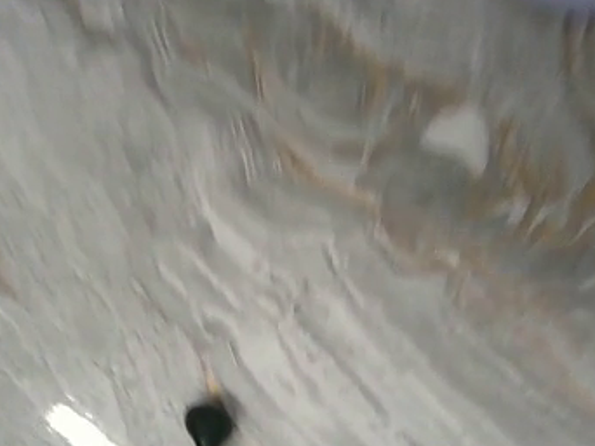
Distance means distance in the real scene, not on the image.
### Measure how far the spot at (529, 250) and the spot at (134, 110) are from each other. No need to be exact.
137mm

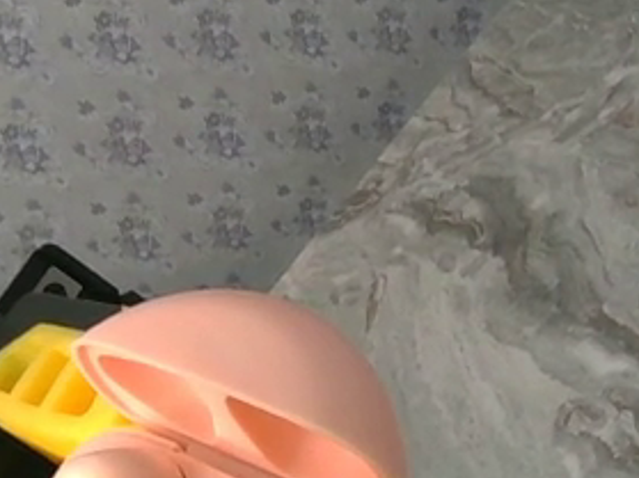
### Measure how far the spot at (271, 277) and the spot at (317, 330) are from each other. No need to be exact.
744mm

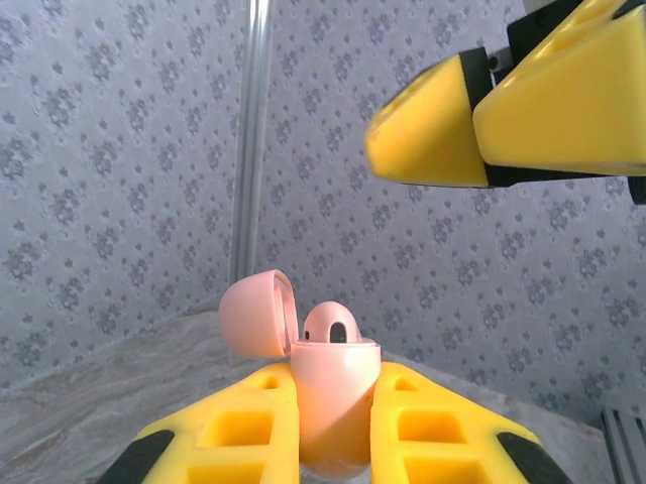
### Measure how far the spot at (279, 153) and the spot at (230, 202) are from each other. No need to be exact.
147mm

